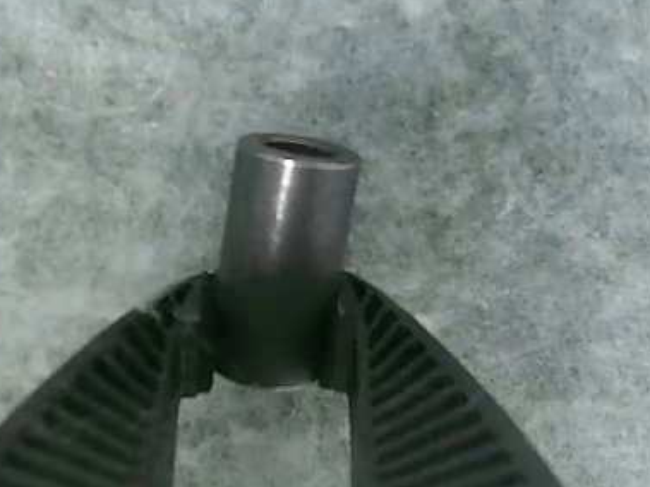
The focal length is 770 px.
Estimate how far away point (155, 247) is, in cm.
13.6
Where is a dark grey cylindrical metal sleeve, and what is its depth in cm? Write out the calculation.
Location: (294, 182)
Edges: (221, 251), (341, 271)
Apparent span = √((341 - 221)² + (271 - 251)²) = 122 px
Real span ≈ 1.9 cm
Distance = focal length · real span / apparent span = 770 · 1.9 / 122 = 12.0 cm
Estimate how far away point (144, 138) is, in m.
0.14
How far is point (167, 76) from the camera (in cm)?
13.6
